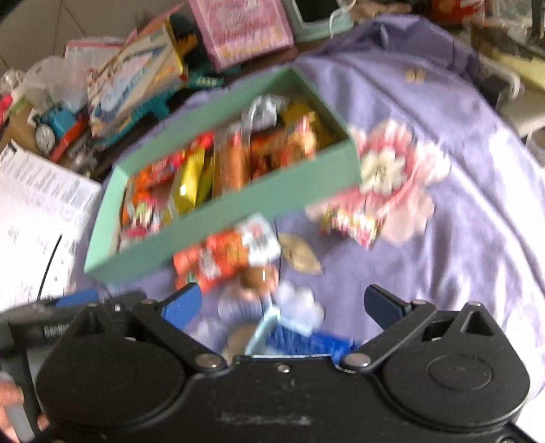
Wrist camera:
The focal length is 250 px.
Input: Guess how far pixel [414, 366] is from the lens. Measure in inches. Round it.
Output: 2
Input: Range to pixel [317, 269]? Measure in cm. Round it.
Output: 22
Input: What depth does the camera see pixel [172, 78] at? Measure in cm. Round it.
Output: 49
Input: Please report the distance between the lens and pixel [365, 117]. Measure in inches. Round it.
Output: 12
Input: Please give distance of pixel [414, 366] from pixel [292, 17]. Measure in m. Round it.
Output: 0.69
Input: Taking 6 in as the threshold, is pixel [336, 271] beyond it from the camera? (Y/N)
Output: Y
